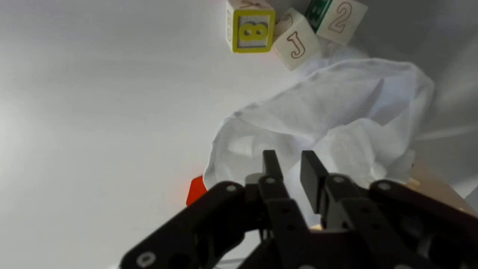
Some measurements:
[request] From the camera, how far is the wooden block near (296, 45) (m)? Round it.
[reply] 0.21 meters.
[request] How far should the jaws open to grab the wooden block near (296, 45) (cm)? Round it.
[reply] 3 centimeters.
